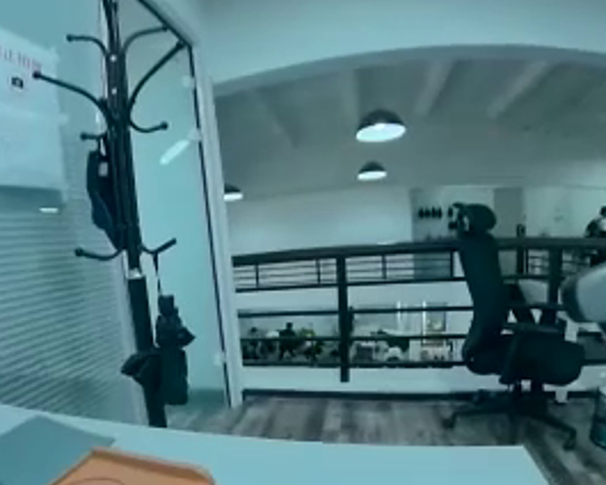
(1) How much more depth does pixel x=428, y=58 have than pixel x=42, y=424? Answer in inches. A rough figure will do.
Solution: 68 inches
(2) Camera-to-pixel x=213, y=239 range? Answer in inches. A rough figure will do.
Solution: 81 inches
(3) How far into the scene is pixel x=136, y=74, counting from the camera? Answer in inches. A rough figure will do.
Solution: 59 inches
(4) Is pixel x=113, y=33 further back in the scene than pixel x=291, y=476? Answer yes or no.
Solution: yes
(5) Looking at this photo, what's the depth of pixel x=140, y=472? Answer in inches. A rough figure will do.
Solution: 10 inches
